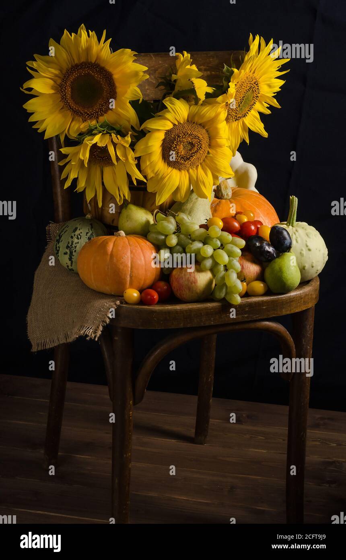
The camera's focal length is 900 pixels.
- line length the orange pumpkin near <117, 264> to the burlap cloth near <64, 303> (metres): 0.18
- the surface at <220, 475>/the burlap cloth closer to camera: burlap cloth
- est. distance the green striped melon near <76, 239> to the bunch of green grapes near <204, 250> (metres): 0.29
